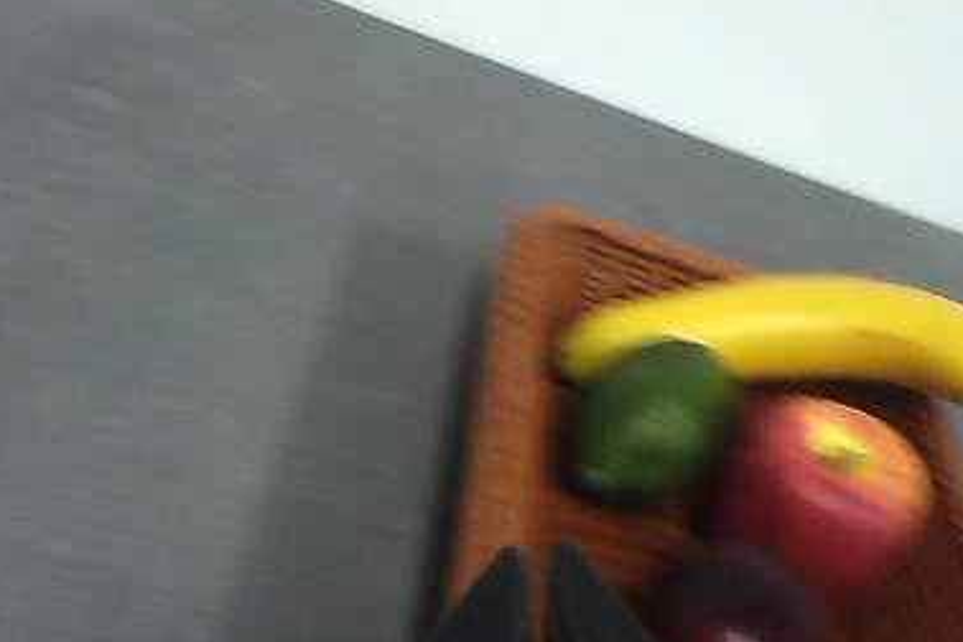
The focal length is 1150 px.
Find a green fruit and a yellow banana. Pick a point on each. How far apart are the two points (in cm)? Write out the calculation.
Green fruit: at (653, 416), depth ~ 41.4 cm
Yellow banana: at (765, 324), depth ~ 47.4 cm
Difference across the image ~ 6.1 cm
Depth difference = 47.4 - 41.4 = 6.0 cm
Total distance = sqrt(difference across the image**2 + depth difference**2) = sqrt(6.1**2 + 6.0**2) = 8.6 cm
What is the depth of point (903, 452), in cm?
41.7
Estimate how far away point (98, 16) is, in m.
0.610
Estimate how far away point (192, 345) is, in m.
0.438
